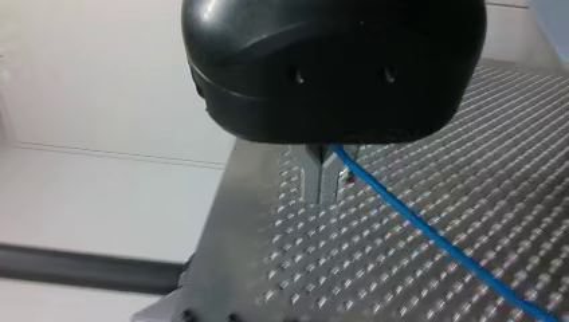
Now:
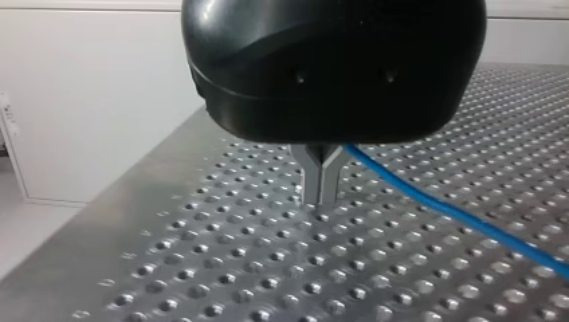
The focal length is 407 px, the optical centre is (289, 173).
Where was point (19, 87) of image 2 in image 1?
[8, 35]
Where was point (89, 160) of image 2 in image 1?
[78, 108]
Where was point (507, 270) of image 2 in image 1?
[457, 222]
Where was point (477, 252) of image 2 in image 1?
[442, 213]
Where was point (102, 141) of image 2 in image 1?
[93, 91]
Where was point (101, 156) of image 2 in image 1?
[91, 105]
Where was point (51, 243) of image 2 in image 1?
[214, 206]
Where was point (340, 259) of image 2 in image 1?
[373, 216]
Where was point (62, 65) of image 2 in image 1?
[54, 15]
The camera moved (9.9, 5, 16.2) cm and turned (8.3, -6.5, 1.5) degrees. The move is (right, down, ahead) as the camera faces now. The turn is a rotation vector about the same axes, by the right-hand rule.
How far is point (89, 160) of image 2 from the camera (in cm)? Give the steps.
Same point in image 1: (78, 108)
Lens distortion: small
Without the rotation = (78, 108) rotated by (-8.3, 6.5, -1.5) degrees = (135, 174)
Disparity in x = 135 - 89 = 46 px
Pixels from centre = 135 - 289 = -154 px
Depth = (focal length · move right - pixels from centre · move ahead) / disparity = (407 · 9.9 - (-154) · 16.2) / 46 = (4029.3 - (-2494.8)) / 46 = 6524.1 / 46 = 141.8 cm
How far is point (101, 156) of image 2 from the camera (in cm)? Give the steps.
Same point in image 1: (91, 105)
Lens distortion: small
Without the rotation = (91, 105) rotated by (-8.3, 6.5, -1.5) degrees = (147, 171)
Disparity in x = 147 - 101 = 46 px
Pixels from centre = 147 - 289 = -142 px
Depth = (focal length · move right - pixels from centre · move ahead) / disparity = (407 · 9.9 - (-142) · 16.2) / 46 = (4029.3 - (-2300.4)) / 46 = 6329.7 / 46 = 137.6 cm
